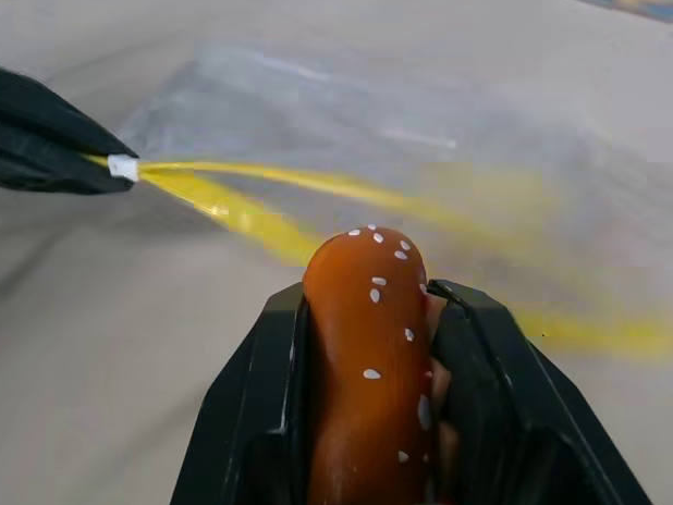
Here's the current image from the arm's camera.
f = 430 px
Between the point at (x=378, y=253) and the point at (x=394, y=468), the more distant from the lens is the point at (x=378, y=253).
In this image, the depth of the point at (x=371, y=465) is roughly 6 cm.
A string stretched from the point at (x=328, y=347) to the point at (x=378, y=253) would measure 2 cm.
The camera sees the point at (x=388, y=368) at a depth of 7 cm.
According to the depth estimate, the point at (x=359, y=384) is 7 cm from the camera.
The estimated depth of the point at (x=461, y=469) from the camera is 7 cm.
